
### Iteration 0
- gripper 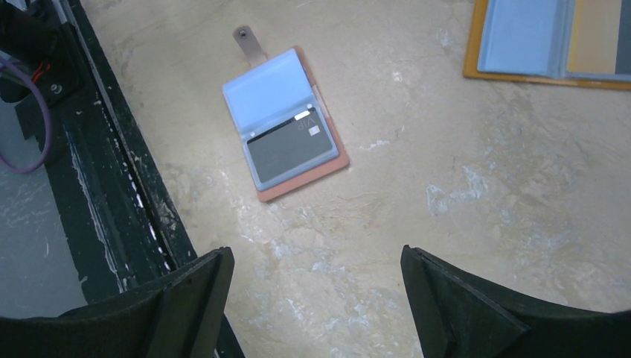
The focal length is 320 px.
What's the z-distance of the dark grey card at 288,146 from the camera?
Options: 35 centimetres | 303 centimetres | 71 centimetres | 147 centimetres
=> 35 centimetres
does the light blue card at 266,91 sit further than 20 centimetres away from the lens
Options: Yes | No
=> Yes

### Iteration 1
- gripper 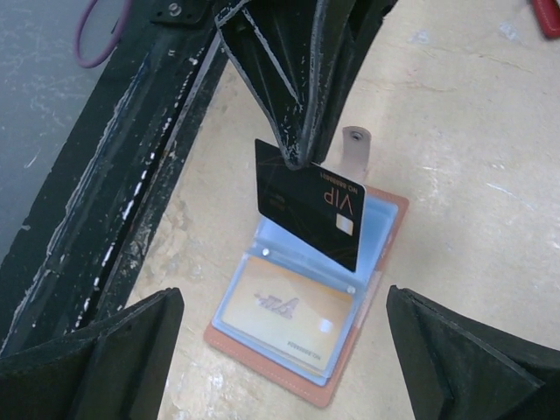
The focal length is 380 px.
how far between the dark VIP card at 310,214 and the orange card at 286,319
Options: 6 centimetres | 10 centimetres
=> 10 centimetres
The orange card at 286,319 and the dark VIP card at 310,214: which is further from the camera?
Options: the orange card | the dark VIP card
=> the orange card
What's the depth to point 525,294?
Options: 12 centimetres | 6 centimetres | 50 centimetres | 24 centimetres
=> 24 centimetres

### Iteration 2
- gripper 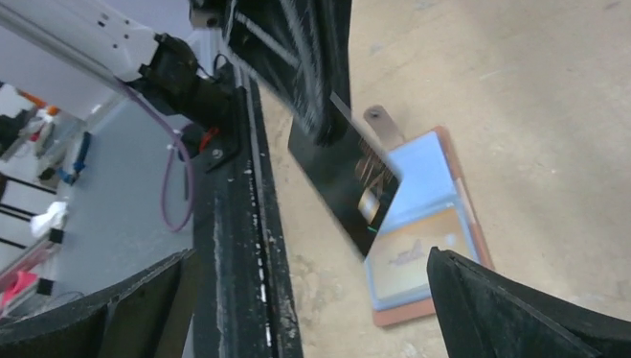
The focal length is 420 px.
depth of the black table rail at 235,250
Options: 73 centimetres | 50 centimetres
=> 50 centimetres
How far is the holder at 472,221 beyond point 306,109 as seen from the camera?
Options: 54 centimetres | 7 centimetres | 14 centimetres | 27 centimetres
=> 14 centimetres
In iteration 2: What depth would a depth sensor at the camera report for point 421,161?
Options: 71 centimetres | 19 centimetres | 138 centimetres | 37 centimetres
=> 37 centimetres
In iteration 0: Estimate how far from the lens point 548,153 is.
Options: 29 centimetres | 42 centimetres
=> 29 centimetres
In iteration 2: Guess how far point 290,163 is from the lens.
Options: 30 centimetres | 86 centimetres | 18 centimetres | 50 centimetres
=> 50 centimetres
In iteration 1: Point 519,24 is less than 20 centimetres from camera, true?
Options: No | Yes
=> No
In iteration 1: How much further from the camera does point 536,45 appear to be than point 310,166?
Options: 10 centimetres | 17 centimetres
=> 10 centimetres
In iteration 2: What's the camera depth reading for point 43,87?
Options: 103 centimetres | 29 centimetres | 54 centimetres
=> 103 centimetres
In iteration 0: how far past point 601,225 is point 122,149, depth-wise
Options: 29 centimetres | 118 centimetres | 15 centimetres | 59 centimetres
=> 15 centimetres
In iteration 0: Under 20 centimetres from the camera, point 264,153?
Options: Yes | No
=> No
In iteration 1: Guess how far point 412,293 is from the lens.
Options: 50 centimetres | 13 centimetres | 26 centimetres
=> 13 centimetres
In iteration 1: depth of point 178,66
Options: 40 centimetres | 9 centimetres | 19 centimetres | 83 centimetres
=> 40 centimetres
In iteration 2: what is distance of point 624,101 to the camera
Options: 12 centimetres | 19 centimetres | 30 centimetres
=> 30 centimetres
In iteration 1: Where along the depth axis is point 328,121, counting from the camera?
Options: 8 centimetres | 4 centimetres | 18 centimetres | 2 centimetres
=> 18 centimetres
